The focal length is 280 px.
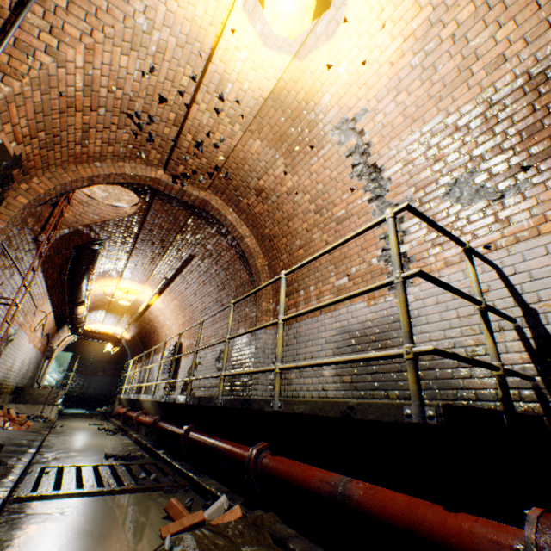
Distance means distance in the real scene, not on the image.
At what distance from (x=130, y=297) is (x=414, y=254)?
38.2 ft

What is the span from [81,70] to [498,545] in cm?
500

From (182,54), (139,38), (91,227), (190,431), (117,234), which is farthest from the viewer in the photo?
(117,234)

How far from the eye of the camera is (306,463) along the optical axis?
2.10 m

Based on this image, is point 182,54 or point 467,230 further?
point 182,54

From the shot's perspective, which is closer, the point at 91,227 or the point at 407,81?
the point at 407,81

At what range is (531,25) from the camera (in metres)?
2.40

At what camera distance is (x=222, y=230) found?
21.2 ft

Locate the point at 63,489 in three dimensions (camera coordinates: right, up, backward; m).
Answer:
(-2.14, -2.16, -2.78)

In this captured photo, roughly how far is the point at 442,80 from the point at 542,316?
253cm

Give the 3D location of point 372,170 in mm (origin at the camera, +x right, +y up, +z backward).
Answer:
(1317, 1434, -3746)

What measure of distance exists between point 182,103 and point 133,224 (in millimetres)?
3806

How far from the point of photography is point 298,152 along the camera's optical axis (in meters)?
4.33

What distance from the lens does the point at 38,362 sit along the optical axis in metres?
11.9

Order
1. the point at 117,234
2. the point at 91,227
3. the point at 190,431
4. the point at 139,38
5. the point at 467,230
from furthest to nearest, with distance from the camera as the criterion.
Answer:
the point at 117,234 → the point at 91,227 → the point at 190,431 → the point at 139,38 → the point at 467,230

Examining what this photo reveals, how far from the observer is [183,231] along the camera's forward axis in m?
7.07

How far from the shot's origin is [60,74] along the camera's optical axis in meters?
3.03

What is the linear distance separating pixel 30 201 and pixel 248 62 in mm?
3541

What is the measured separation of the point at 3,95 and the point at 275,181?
3.45 meters

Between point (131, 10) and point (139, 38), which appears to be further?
point (139, 38)

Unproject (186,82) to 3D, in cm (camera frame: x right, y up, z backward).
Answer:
(-121, 263, -375)

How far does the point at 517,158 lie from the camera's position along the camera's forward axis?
2.57 meters

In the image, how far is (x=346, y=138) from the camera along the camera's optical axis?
150 inches
